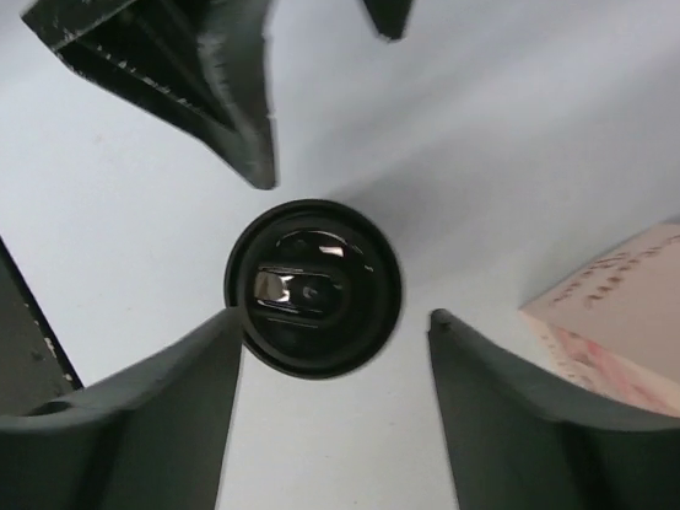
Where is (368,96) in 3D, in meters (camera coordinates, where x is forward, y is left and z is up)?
(0.322, -0.019, 0.106)

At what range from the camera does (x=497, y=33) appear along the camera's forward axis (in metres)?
0.318

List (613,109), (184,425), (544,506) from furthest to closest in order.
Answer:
(613,109)
(184,425)
(544,506)

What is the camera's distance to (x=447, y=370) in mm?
128

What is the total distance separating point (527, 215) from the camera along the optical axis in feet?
1.067

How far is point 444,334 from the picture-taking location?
12.9cm

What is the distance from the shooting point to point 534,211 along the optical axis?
0.325 meters

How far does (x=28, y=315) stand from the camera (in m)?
0.334

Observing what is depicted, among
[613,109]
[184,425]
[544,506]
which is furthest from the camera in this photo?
[613,109]

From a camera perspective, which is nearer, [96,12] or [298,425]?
[96,12]

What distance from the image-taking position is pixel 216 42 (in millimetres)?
102

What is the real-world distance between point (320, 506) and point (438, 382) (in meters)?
0.253

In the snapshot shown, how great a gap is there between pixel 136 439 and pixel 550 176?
31.5 cm

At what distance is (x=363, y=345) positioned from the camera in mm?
227

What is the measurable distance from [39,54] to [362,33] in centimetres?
22.0

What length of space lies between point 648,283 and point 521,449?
21.6 centimetres

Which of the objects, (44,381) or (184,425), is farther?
(44,381)

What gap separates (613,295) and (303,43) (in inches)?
9.65

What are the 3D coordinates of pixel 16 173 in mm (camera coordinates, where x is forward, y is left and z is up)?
(330, 225, 56)

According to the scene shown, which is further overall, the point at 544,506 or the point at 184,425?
the point at 184,425

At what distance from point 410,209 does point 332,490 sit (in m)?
0.207

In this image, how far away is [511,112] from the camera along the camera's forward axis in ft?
1.054

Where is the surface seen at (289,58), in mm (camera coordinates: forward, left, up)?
(322, 34, 131)
